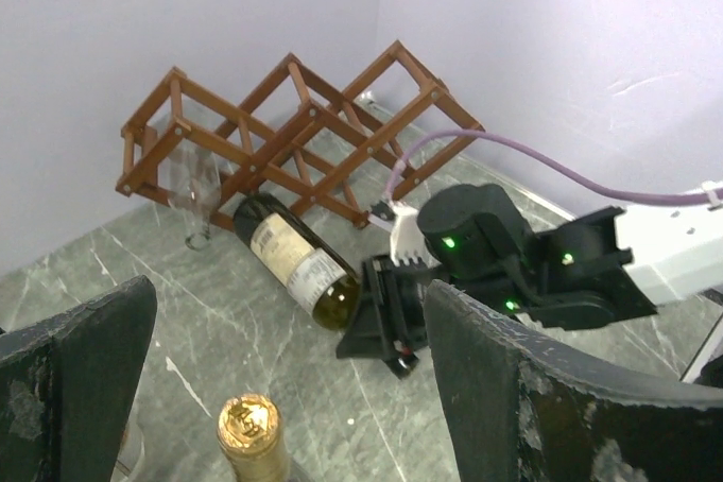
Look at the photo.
The wine bottle @ [313, 272] is to the right of the end effector, true? Yes or no?
Yes

How far ahead of the fingertips is the wine bottle @ [313, 272], measured along the gripper's pointing direction in cm? Just the number.
20.6

